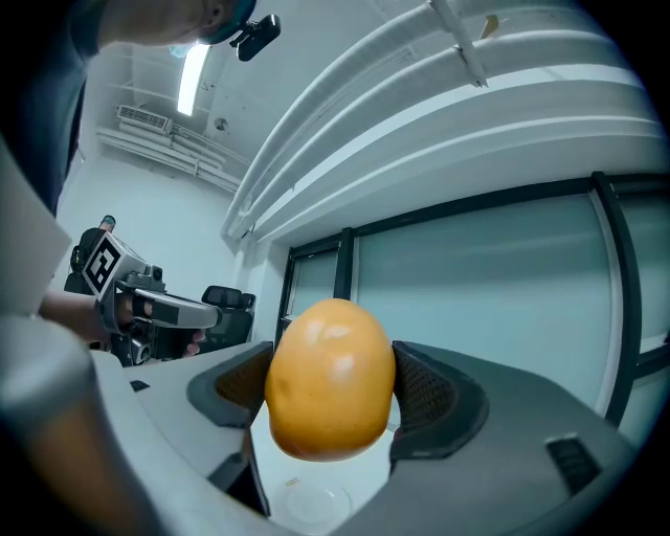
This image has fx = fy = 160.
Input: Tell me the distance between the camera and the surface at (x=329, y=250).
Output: 1.47 m
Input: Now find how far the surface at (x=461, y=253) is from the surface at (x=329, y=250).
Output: 1.05 m
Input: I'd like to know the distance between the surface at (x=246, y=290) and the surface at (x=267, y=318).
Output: 0.73 m
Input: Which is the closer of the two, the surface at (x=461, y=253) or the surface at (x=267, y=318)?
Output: the surface at (x=461, y=253)
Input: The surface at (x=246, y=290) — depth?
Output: 2.14 m
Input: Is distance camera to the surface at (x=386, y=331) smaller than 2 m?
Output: yes
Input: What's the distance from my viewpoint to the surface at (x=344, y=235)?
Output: 1.29 m
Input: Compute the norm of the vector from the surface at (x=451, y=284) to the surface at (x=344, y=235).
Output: 0.85 m
